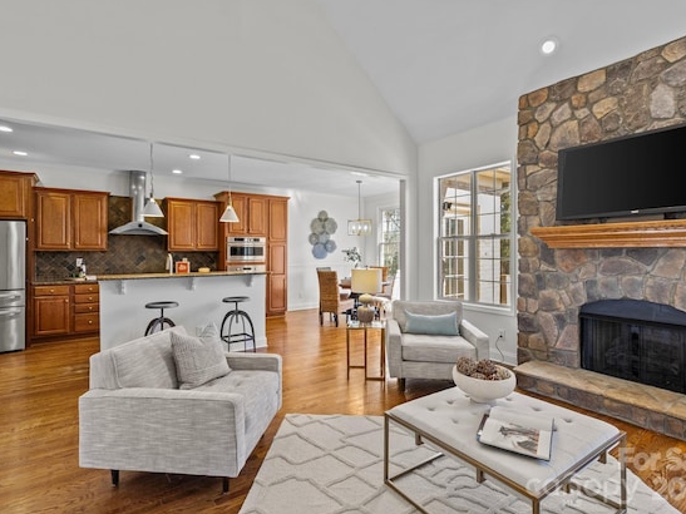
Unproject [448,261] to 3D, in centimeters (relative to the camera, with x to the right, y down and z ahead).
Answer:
(146, 6, 518)

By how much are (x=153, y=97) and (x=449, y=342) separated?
3.49m

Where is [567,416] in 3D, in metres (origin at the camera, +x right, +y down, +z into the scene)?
(1.20, 0.85, 1.99)

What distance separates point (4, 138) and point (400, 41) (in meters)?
4.93

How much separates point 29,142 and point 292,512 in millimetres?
5504

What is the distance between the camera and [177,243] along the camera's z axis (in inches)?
271

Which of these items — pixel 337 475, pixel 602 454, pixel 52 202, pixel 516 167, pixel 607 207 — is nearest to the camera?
pixel 602 454

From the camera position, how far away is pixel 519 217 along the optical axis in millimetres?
3991

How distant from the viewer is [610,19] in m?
3.06

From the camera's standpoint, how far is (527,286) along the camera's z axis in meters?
3.95

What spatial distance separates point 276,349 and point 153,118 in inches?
123

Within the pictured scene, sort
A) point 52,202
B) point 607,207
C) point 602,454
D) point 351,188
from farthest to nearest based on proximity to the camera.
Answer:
point 351,188
point 52,202
point 607,207
point 602,454

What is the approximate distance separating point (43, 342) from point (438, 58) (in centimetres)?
658

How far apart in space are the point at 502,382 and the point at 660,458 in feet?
4.47

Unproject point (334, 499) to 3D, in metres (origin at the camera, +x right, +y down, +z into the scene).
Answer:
(-0.05, 1.28, 1.99)

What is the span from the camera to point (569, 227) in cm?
338

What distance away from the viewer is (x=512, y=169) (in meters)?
4.26

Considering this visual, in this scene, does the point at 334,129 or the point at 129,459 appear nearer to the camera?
the point at 129,459

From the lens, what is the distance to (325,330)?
20.4 feet

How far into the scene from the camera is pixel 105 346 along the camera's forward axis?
14.0 ft

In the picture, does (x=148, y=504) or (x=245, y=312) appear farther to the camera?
(x=245, y=312)

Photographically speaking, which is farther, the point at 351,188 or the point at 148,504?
the point at 351,188

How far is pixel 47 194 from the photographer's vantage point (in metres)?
5.73
